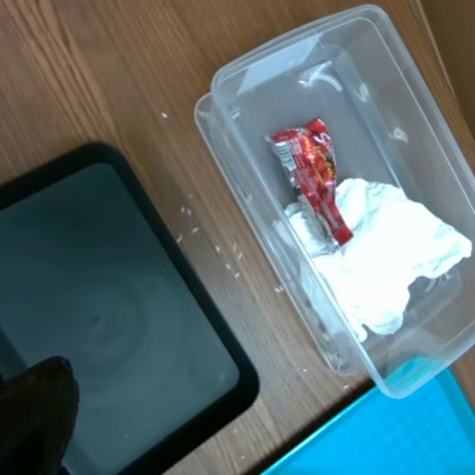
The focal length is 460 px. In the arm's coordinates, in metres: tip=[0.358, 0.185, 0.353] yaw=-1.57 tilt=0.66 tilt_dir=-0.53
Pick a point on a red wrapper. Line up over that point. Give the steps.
Red wrapper: pixel (302, 143)
Where the gripper would land: (155, 292)
Error right in the image ≈ 0.134 m
Error up in the image ≈ 0.150 m
Image right, in the arm's axes = (cos(yaw), sin(yaw)) = (cos(-1.57), sin(-1.57)) = (0.001, -1.000)
Image up, in the arm's axes = (-sin(yaw), cos(yaw)) = (1.000, 0.001)
Move = error right × image right + error up × image up = 0.134 × (0.001, -1.000) + 0.150 × (1.000, 0.001) = (0.150, -0.134) m
Goal = tip + move = (0.358, 0.185) + (0.150, -0.134) = (0.508, 0.051) m
Length of the move = √(0.150² + (-0.134)²) = 0.201 m
Lined up already (within 0.02 m)? 0.201 ≥ 0.02, so no
